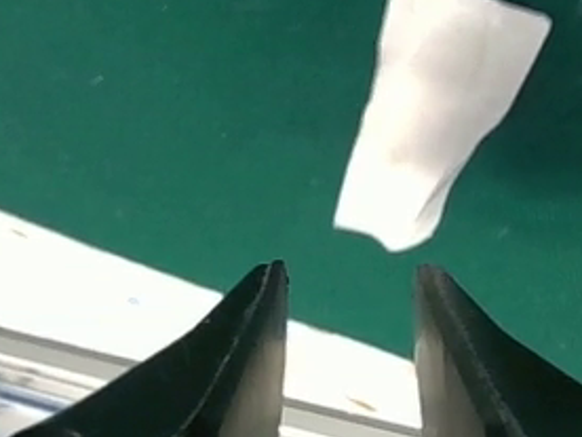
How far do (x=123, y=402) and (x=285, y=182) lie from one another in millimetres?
98

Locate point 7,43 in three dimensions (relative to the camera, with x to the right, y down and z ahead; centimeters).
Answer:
(-5.8, -3.6, 17.2)

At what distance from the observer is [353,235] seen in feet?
0.618

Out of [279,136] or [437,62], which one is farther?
[279,136]

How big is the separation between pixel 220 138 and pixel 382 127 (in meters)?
0.039

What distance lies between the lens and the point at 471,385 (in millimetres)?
89

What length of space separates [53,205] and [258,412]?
142mm

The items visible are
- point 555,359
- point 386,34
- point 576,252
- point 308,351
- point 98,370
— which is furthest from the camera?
point 98,370

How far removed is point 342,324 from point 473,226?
0.238 ft

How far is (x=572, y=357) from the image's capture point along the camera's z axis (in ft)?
0.664

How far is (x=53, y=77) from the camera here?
17.7cm

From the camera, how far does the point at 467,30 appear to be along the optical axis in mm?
123

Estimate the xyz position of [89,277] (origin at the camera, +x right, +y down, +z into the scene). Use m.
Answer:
(-0.065, 0.019, 0.278)

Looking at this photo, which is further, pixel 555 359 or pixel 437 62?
pixel 555 359

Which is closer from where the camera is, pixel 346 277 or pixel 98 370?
pixel 346 277

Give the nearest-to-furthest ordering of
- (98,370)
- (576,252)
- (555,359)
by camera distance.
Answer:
(576,252) < (555,359) < (98,370)

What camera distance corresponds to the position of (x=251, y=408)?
10.3 cm

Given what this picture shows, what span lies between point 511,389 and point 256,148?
0.096m

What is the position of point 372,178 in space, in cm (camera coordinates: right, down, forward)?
(1.6, -0.8, 16.5)

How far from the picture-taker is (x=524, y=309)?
7.46 inches

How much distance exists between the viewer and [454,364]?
96 mm

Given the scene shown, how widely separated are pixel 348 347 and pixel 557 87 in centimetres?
14.1

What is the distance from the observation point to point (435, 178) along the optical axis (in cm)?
15.8
